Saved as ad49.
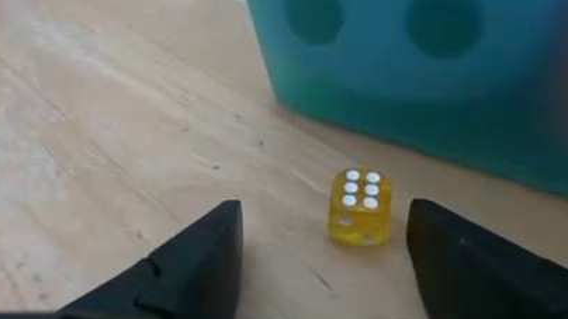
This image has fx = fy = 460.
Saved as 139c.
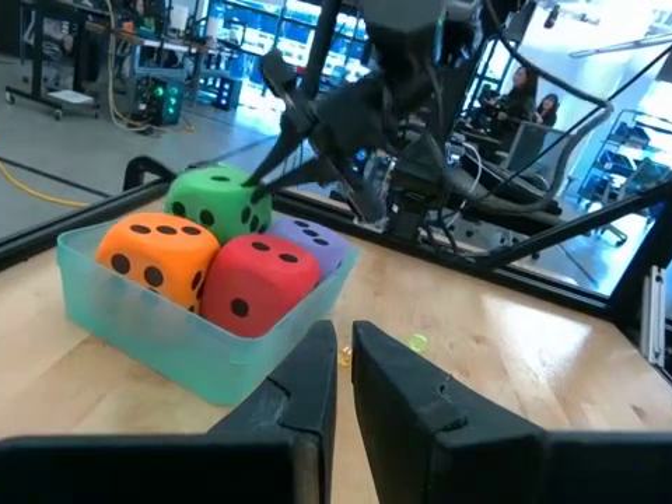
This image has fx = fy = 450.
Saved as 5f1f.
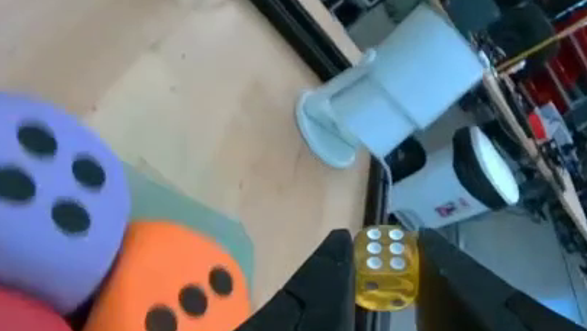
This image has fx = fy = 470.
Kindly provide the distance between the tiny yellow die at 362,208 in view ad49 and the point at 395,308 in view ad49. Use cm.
2.2 cm.
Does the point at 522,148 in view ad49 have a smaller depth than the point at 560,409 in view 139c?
Yes.
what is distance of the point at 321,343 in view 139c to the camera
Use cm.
9.2 cm.
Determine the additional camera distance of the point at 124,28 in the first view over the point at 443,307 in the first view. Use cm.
8.8 cm.
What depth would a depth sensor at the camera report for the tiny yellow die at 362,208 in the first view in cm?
10.2 cm.
